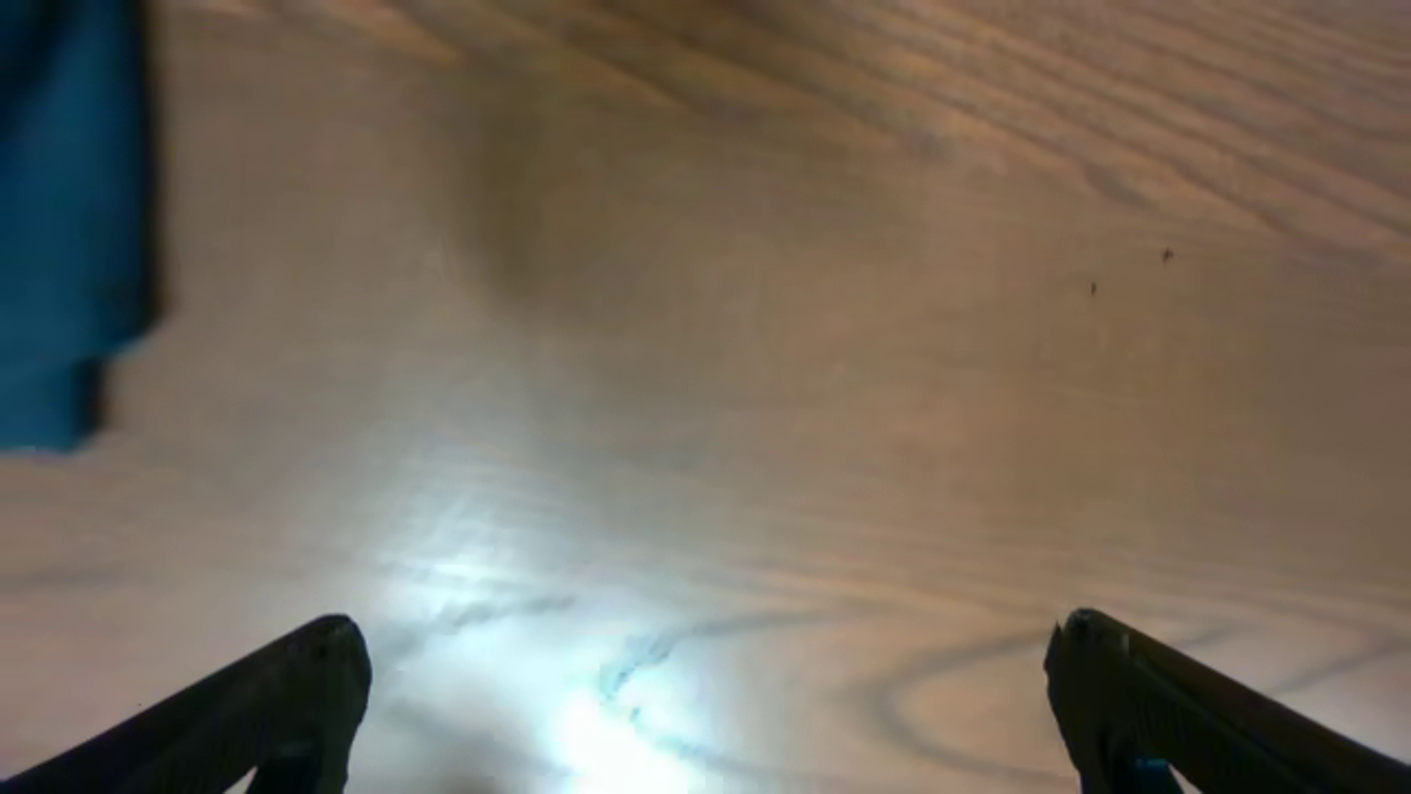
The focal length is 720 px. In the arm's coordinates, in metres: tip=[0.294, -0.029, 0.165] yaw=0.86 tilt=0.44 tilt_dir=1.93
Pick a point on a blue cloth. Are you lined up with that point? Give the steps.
Blue cloth: pixel (76, 166)
Going straight down, the gripper lands at: (604, 454)
Gap right in the image ≈ -0.154 m
Gap up in the image ≈ 0.092 m
Image right, in the arm's axes = (cos(yaw), sin(yaw)) = (cos(0.86), sin(0.86)) = (0.652, 0.758)
Image up, in the arm's axes = (-sin(yaw), cos(yaw)) = (-0.758, 0.652)
Move = gap right × image right + gap up × image up = -0.154 × (0.652, 0.758) + 0.092 × (-0.758, 0.652) = (-0.170, -0.057) m
Target = tip + move = (0.294, -0.029) + (-0.170, -0.057) = (0.124, -0.086) m
Length of the move = √((-0.170)² + (-0.057)²) = 0.179 m
Lined up (within 0.02 m)? 0.179 ≥ 0.02, so no
